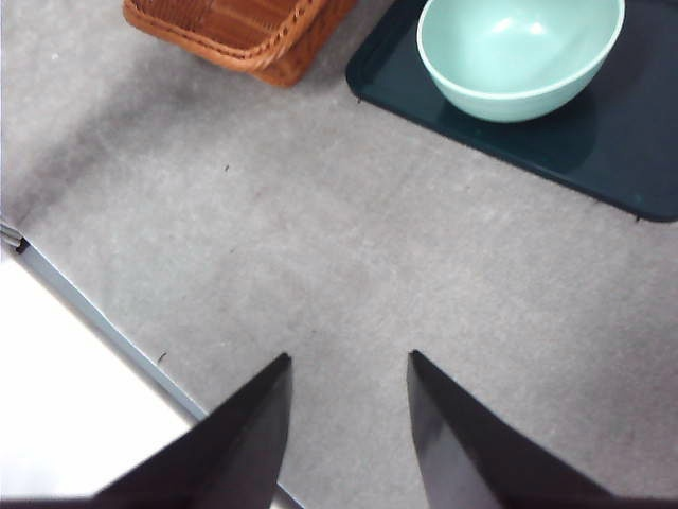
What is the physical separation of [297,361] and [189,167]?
202mm

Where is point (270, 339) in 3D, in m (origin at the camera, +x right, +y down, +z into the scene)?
(-0.053, 0.060, 0.328)

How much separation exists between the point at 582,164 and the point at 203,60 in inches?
13.62

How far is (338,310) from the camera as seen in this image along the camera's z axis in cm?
32.1

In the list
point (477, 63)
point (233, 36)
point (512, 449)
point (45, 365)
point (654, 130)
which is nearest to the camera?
point (512, 449)

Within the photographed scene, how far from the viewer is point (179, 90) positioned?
45.0 centimetres

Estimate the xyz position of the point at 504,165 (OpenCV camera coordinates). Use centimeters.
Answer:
(10.7, -5.9, 32.6)

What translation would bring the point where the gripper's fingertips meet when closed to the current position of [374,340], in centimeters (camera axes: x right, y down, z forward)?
(1.6, 2.7, 18.3)

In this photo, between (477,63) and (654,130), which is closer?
(654,130)

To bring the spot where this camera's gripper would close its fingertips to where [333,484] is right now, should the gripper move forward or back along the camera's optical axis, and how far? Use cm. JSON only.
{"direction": "forward", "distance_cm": 15.9}

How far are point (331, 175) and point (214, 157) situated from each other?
0.111 metres

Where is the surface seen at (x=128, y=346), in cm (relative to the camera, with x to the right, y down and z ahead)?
(-16.6, 7.1, 36.3)

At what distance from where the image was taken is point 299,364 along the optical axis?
1.036ft

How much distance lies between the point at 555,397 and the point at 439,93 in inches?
8.92

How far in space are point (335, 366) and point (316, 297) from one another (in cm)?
5.0

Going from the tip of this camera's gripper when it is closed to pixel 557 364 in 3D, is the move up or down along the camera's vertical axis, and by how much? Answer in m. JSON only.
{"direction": "down", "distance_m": 0.033}

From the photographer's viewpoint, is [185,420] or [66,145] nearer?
[185,420]

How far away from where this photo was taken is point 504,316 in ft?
0.947

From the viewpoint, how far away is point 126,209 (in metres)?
0.415

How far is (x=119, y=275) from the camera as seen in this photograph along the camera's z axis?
0.390 meters

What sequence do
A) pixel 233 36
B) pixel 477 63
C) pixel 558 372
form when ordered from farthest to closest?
pixel 233 36, pixel 477 63, pixel 558 372

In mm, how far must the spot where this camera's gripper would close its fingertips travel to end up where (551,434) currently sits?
187

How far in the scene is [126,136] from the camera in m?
0.449

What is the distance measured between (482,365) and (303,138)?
0.222 m

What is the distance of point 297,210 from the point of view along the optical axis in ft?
1.186

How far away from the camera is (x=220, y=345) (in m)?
0.339
